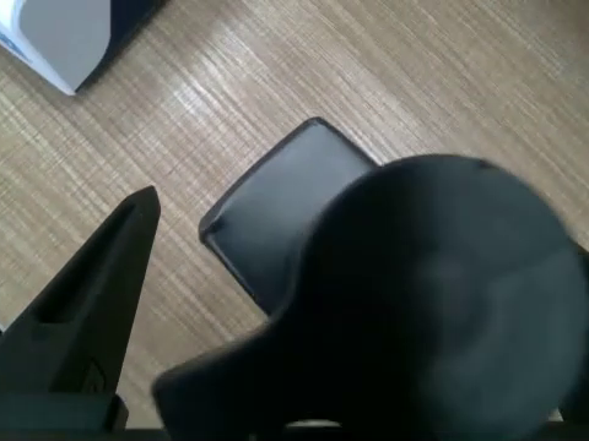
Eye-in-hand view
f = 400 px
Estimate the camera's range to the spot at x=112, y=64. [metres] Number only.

0.170

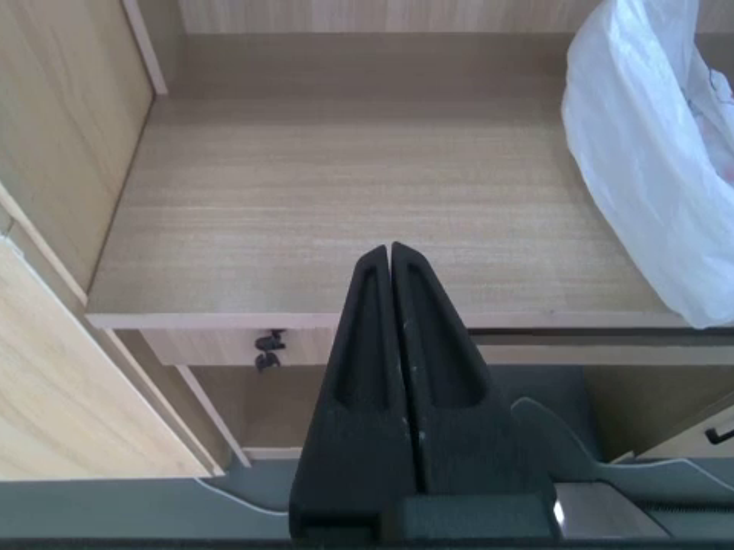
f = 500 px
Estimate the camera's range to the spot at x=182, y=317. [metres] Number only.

0.449

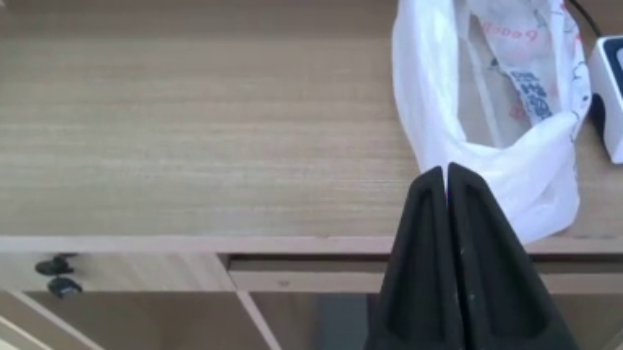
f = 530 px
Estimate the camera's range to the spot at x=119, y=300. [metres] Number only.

0.898

